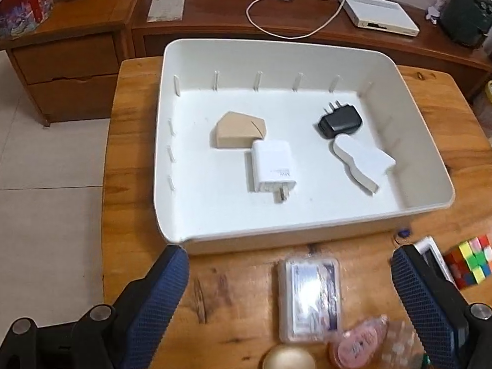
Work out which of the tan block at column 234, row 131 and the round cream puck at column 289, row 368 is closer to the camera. The round cream puck
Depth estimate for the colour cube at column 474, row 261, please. 12.0 inches
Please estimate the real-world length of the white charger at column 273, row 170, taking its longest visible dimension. 2.7 inches
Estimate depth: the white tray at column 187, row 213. 12.4 inches
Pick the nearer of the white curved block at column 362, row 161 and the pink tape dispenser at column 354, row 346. The pink tape dispenser
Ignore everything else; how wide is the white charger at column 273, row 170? 1.8 inches
